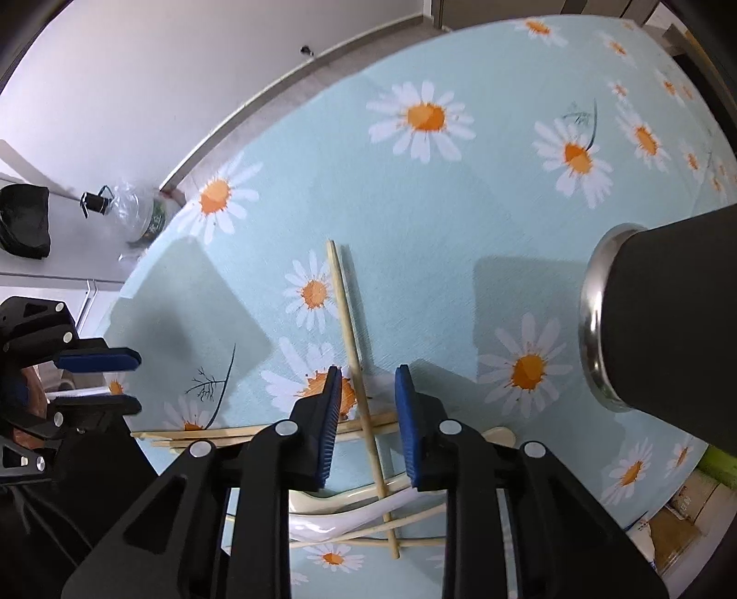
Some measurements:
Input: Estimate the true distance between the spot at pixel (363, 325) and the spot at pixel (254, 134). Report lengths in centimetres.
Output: 134.6 centimeters
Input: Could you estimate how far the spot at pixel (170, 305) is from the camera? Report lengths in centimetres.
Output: 14.6 centimeters
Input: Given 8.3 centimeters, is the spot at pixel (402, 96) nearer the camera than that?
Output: no
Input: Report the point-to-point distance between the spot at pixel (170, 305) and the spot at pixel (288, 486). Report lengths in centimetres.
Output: 13.9 centimeters
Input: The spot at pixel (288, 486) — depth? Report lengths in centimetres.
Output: 6.4 centimeters
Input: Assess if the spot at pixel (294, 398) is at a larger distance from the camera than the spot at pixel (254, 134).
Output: no
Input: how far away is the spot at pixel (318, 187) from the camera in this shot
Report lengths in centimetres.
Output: 13.5 centimeters
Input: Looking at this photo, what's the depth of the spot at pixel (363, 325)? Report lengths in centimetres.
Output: 13.3 centimeters
